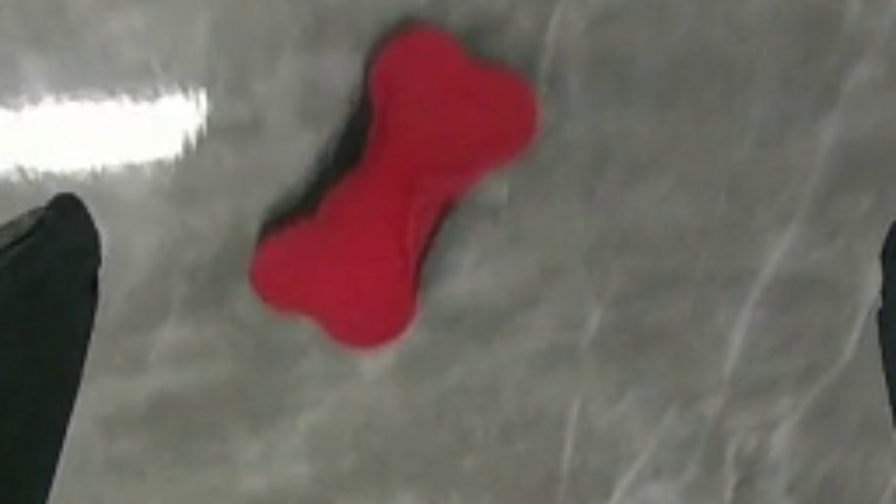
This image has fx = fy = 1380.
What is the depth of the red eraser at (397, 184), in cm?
30.9
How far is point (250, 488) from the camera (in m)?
0.334
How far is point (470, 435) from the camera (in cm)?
33.7
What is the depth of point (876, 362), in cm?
34.4
